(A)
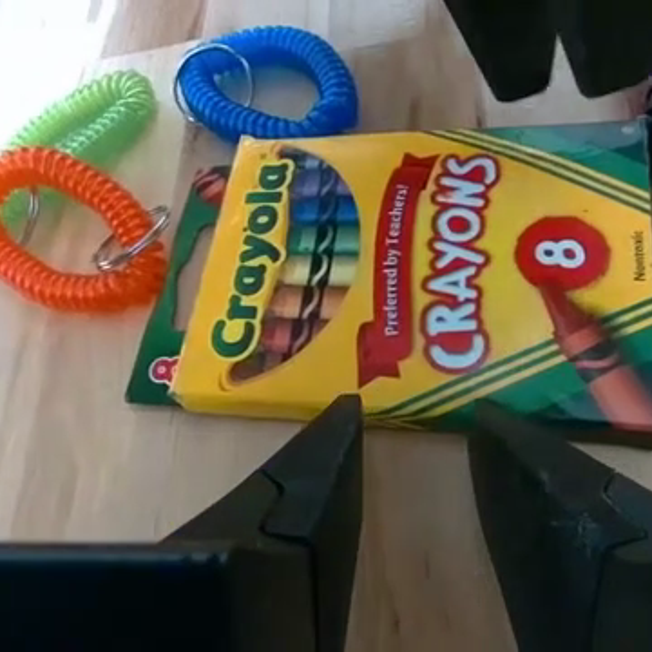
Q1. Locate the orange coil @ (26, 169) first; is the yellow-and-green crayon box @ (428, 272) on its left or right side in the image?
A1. right

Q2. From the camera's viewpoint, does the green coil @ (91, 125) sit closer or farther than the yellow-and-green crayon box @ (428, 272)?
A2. farther

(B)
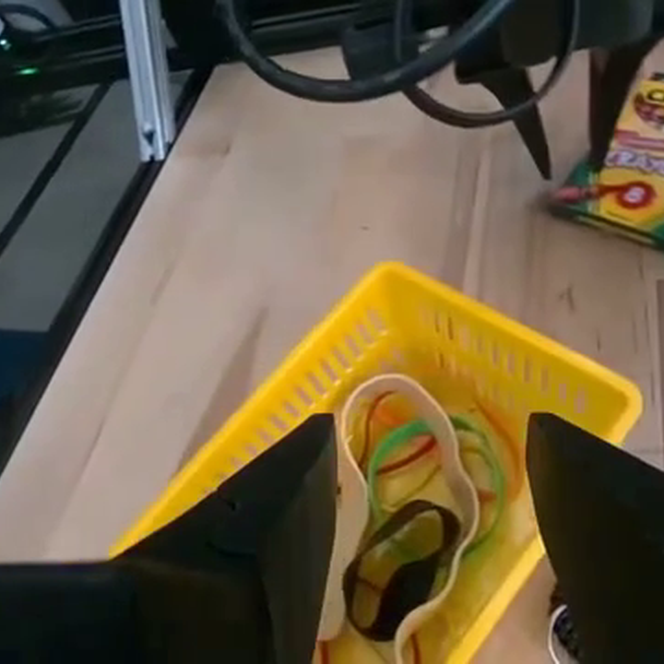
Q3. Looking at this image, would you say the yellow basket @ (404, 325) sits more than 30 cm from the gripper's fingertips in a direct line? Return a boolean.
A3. false

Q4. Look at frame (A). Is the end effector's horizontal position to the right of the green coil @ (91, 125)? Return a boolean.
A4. true

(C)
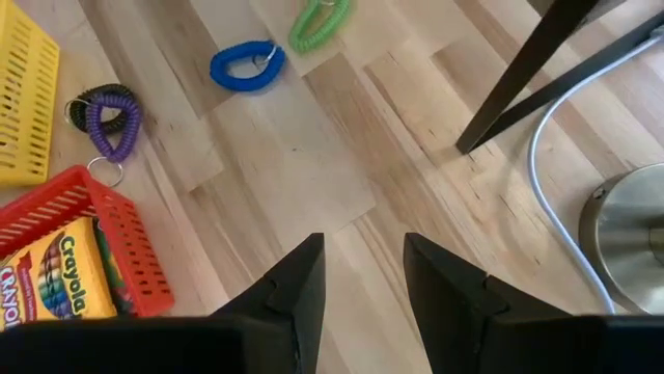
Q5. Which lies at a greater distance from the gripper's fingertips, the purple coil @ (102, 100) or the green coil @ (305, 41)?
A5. the purple coil

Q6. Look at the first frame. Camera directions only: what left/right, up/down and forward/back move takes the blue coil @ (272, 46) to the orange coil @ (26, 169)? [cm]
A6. left: 6.5 cm, down: 4.1 cm, back: 1.6 cm

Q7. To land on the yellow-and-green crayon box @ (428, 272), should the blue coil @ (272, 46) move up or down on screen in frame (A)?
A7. down

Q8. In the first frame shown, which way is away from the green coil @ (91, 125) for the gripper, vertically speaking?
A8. down

